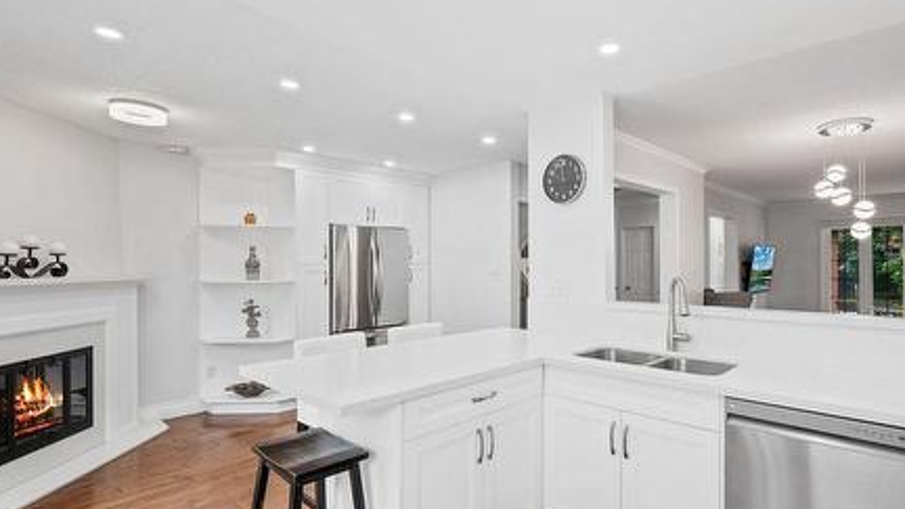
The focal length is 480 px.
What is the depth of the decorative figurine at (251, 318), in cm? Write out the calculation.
Edges: (249, 298), (255, 338)
Actual size ≈ 39.6 cm
Apparent size = √((255 − 249)² + (338 − 298)²) = 40 px
Distance = focal length × actual size ÷ apparent size = 480 × 39.6 ÷ 40 = 475.2 cm
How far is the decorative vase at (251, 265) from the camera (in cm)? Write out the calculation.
Edges: (253, 245), (253, 281)
Actual size ≈ 34.7 cm
Apparent size = 281 − 245 = 36 px
Distance = focal length × actual size ÷ apparent size = 480 × 34.7 ÷ 36 = 462.7 cm
